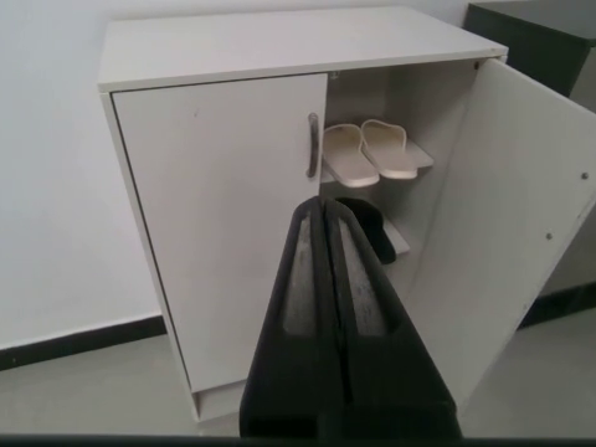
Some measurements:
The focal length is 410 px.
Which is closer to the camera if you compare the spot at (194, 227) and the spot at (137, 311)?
spot at (194, 227)
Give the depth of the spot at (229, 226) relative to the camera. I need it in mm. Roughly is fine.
533
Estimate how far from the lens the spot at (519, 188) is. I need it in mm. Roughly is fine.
531
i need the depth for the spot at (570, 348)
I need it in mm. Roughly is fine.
1177
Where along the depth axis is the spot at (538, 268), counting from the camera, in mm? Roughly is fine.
529
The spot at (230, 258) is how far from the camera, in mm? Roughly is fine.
570
